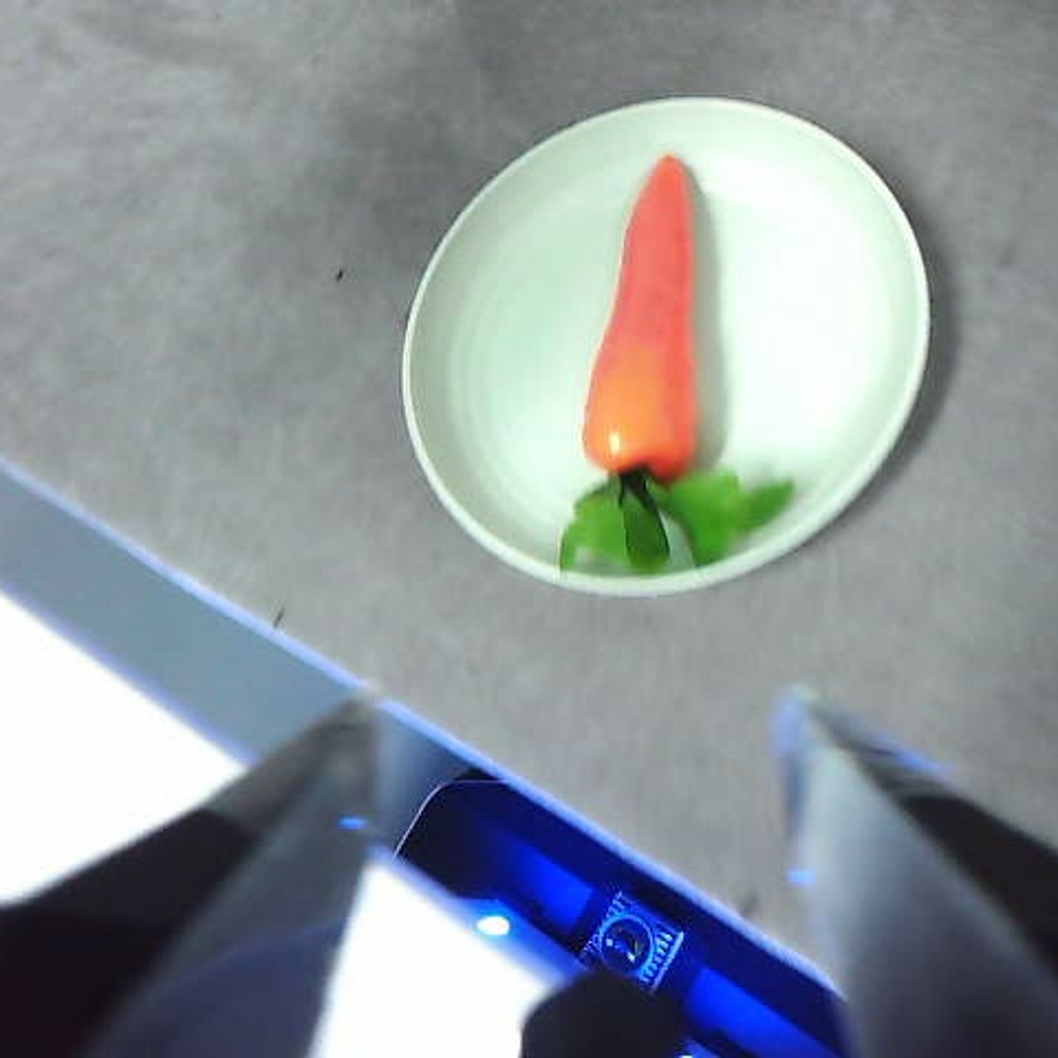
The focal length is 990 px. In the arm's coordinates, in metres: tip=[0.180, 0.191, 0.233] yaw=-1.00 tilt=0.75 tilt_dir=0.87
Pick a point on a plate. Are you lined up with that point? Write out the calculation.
Plate: pixel (812, 276)
Where the gripper would land if lowered vertically: (752, 819)
Gap right in the picture ≈ 0.033 m
Gap up in the picture ≈ 0.199 m
Picture right, in the arm's axes = (cos(yaw), sin(yaw)) = (cos(-1.00), sin(-1.00)) = (0.540, -0.841)
Picture up, in the arm's axes = (-sin(yaw), cos(yaw)) = (0.841, 0.540)
Move = gap right × picture right + gap up × picture up = 0.033 × (0.540, -0.841) + 0.199 × (0.841, 0.540) = (0.185, 0.080) m
New position = tip + move = (0.180, 0.191) + (0.185, 0.080) = (0.365, 0.271) m
Distance to move = √(0.185² + 0.080²) = 0.202 m
Lined up (within 0.02 m)? 0.202 ≥ 0.02, so no
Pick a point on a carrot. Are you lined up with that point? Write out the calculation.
Carrot: pixel (640, 417)
Where the gripper would land if lowered vertically: (752, 819)
Gap right in the picture ≈ -0.029 m
Gap up in the picture ≈ 0.133 m
Picture right, in the arm's axes = (cos(yaw), sin(yaw)) = (cos(-1.00), sin(-1.00)) = (0.540, -0.841)
Picture up, in the arm's axes = (-sin(yaw), cos(yaw)) = (0.841, 0.540)
Move = gap right × picture right + gap up × picture up = -0.029 × (0.540, -0.841) + 0.133 × (0.841, 0.540) = (0.096, 0.096) m
New position = tip + move = (0.180, 0.191) + (0.096, 0.096) = (0.276, 0.287) m
Distance to move = √(0.096² + 0.096²) = 0.136 m
Lined up (within 0.02 m)? 0.136 ≥ 0.02, so no
